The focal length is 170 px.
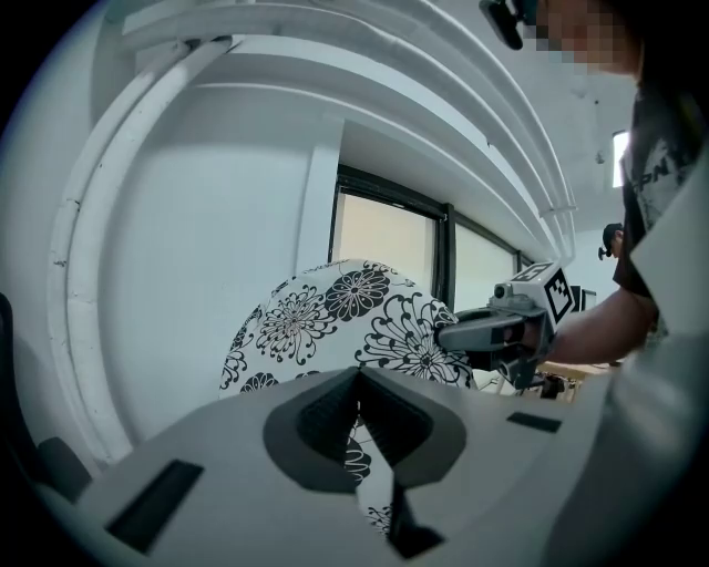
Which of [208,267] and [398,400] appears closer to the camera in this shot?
[398,400]

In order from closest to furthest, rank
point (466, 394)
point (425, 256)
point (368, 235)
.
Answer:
1. point (466, 394)
2. point (368, 235)
3. point (425, 256)

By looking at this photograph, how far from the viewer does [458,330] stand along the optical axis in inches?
6.44

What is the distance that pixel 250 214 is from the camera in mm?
444

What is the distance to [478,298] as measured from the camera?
102.2 centimetres

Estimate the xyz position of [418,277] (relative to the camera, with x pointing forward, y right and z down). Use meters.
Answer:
(0.866, 0.338, -0.036)

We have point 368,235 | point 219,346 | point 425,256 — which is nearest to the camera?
point 219,346

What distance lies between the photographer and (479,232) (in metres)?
0.887

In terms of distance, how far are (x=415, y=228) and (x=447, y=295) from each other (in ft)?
1.411

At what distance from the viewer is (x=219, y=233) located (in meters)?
0.450

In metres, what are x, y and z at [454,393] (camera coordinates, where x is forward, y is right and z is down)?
(0.065, 0.047, 0.052)

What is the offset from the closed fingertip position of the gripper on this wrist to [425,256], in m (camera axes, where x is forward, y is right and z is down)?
(0.735, 0.369, -0.201)

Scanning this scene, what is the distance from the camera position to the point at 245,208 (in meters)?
0.436

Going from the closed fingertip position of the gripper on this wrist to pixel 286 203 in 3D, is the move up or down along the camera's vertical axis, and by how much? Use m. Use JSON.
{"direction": "up", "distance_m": 0.292}

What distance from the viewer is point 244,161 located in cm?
38.6

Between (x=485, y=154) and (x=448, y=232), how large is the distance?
0.578 m

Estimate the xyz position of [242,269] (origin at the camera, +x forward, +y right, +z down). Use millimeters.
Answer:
(487, -370, -47)

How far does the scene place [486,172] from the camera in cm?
73.3

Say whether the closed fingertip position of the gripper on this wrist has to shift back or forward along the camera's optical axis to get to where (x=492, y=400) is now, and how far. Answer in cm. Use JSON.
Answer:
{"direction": "back", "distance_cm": 5.9}

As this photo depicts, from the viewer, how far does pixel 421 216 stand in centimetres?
78.3

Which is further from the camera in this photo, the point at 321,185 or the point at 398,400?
the point at 321,185

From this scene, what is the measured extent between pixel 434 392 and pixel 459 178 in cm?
106.4

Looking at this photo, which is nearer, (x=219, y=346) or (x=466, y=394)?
(x=466, y=394)

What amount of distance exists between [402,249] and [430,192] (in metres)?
0.338

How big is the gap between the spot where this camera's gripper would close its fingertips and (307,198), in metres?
0.473

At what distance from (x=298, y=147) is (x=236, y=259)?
1.297 feet

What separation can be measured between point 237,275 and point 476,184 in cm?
125.2
